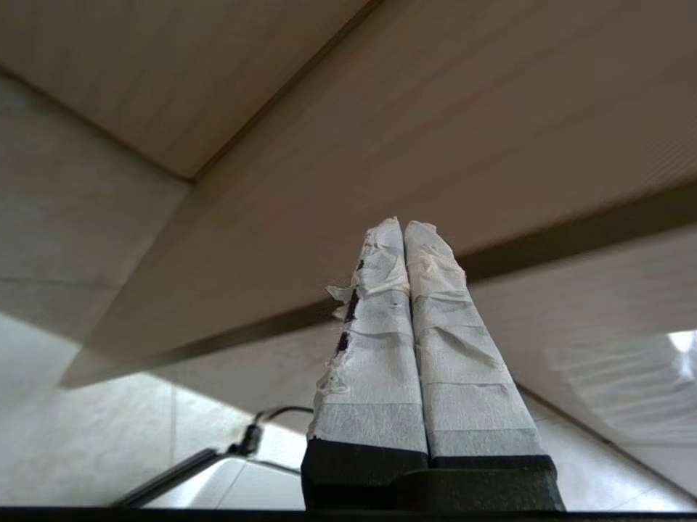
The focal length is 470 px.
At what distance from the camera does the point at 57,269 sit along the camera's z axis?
2.416ft

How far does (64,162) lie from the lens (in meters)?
0.777

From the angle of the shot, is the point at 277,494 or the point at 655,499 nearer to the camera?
the point at 277,494

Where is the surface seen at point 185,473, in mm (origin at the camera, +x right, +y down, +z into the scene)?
(-191, 250, 553)

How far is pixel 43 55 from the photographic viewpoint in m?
0.684

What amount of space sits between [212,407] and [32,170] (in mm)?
481

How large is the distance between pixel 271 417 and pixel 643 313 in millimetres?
718

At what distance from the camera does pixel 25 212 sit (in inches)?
28.63

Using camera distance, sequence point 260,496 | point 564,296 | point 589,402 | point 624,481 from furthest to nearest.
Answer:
point 624,481
point 589,402
point 564,296
point 260,496

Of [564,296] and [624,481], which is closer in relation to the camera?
[564,296]

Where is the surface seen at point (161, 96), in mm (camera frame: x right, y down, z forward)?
(-268, -236, 687)

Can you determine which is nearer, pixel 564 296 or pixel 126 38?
pixel 126 38

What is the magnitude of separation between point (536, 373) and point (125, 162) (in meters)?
1.083

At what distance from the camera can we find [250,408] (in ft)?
2.859

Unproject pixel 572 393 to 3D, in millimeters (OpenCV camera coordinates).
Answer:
(631, 373, 1294)

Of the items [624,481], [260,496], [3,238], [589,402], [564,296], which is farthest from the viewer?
[624,481]

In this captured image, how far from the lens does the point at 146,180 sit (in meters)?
0.853

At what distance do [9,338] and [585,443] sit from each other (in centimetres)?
165.2

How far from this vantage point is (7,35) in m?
0.670

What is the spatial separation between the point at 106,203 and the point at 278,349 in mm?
407

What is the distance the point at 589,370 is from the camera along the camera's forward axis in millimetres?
1120

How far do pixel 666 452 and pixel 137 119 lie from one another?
1.918 meters

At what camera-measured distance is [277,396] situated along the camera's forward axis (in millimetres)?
910
